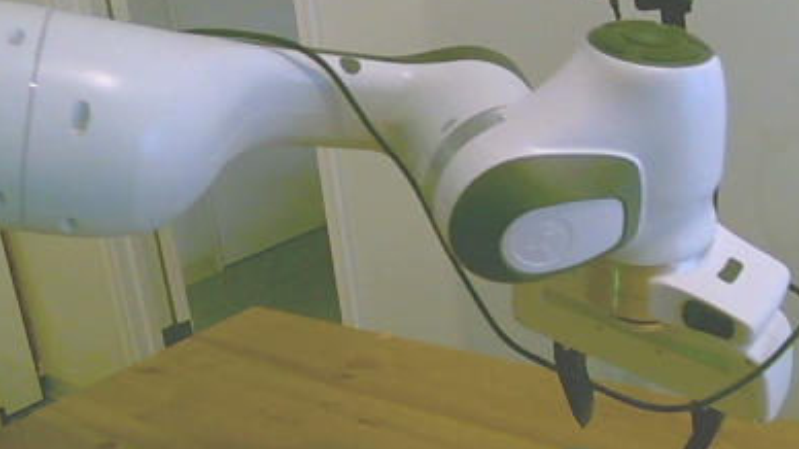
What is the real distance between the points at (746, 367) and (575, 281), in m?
0.121
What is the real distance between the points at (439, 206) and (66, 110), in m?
0.207
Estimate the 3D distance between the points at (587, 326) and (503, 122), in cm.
20.5
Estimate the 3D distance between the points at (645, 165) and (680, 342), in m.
0.153
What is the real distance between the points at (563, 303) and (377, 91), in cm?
21.0
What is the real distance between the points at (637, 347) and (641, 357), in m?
0.009
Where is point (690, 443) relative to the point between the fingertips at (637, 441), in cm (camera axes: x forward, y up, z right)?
-5.7, 1.4, 2.1
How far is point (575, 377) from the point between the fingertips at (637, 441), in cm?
7.4
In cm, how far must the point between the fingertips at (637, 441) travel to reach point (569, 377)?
7.5
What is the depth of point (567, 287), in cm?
58.1
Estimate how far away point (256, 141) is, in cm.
49.3
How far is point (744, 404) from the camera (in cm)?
52.8
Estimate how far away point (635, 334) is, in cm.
56.1
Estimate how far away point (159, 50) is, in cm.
38.6
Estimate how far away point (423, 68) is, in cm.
52.7
